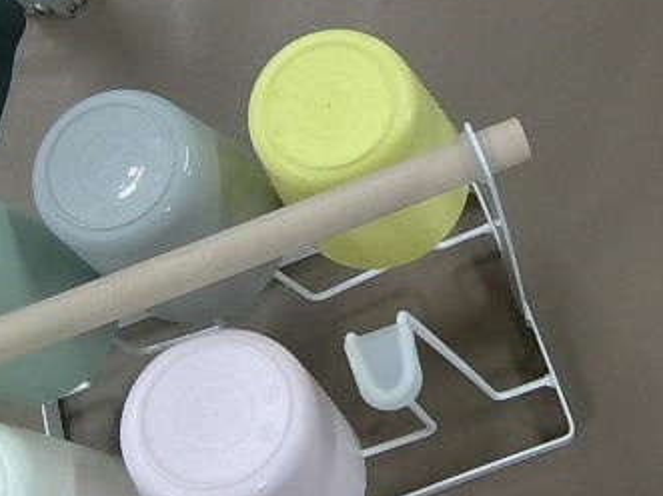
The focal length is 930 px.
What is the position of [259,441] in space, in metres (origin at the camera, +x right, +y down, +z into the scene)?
(-0.020, 0.055, 0.272)

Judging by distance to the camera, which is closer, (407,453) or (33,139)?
(407,453)

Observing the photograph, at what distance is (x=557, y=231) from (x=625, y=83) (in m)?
0.085

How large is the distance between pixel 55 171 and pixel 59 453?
3.54 inches

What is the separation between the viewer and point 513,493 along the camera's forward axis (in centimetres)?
40.1

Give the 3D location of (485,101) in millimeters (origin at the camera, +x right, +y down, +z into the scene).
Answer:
(78, -74, 464)

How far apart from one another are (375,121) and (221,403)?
0.099 meters

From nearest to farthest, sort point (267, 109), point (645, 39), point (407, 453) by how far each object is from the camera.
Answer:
1. point (267, 109)
2. point (407, 453)
3. point (645, 39)

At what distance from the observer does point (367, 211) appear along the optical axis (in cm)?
27.2

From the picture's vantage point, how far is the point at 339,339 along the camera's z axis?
44.1 centimetres

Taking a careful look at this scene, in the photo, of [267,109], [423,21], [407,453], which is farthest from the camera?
[423,21]

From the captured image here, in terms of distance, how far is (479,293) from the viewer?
1.419ft

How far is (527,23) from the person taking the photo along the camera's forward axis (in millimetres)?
472

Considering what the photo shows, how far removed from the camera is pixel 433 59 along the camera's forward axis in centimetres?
47.8

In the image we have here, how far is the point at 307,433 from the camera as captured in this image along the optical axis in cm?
27.5

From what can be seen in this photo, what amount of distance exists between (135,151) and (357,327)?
0.546 ft

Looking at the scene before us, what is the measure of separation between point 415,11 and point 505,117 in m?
0.080

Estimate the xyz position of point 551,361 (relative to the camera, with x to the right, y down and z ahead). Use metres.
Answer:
(0.099, 0.051, 0.414)

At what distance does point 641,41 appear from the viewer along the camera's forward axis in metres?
0.454

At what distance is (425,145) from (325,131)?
3.4 cm

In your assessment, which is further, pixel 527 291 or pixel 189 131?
pixel 527 291

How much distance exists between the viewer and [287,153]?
0.982ft

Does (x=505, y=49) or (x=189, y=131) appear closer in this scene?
(x=189, y=131)
